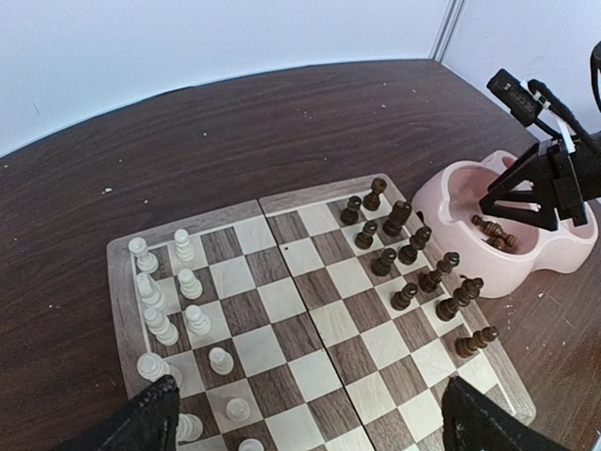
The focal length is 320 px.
Is the point at <439, 432> more than 0.36 m from where the picture was taken?
Answer: No
Need depth of the point at <105, 384> from the camera. (in m) Leave out the unit.
Answer: 0.192
I want to know how far the point at <344, 22> is from the camera. (in m) Leave out the unit.
Answer: 0.520
